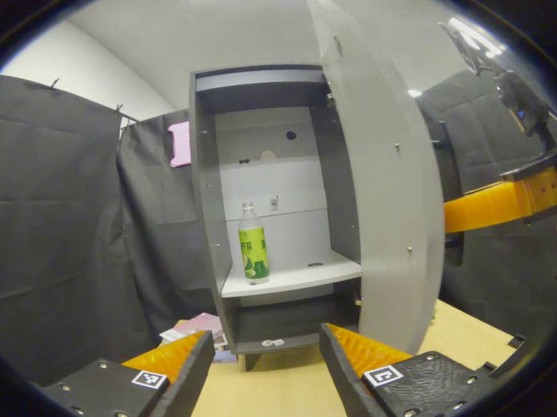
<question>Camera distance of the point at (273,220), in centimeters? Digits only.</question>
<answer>76.4</answer>
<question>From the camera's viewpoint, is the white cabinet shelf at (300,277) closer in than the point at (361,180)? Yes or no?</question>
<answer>no</answer>
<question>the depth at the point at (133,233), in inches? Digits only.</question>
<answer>38.8</answer>
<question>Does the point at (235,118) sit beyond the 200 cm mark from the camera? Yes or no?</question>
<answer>no</answer>
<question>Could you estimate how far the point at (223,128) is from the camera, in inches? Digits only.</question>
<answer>29.6</answer>
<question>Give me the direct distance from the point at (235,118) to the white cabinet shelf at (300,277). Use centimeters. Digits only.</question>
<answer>67.4</answer>
